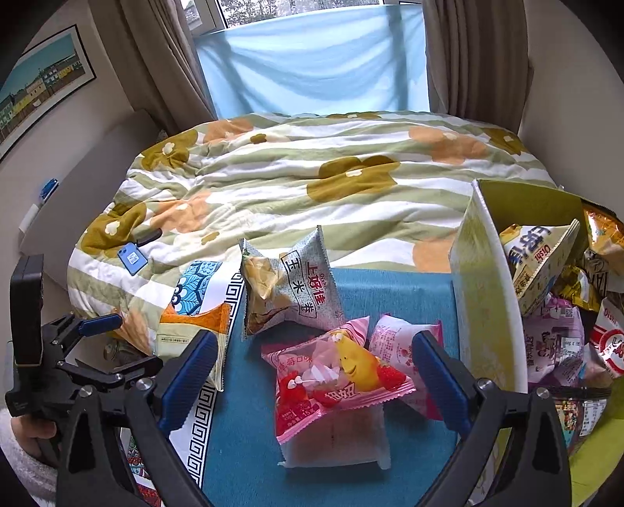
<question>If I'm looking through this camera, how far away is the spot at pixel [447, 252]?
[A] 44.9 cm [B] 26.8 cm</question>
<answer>A</answer>
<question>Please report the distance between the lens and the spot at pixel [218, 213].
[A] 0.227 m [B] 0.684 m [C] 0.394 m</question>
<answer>B</answer>
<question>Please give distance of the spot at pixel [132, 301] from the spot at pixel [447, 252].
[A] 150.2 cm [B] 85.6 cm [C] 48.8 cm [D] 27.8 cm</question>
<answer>B</answer>
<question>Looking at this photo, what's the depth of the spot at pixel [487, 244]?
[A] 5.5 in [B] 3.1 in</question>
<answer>A</answer>
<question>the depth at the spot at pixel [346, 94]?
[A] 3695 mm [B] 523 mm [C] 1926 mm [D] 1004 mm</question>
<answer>D</answer>
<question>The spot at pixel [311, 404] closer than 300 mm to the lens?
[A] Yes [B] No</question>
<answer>A</answer>
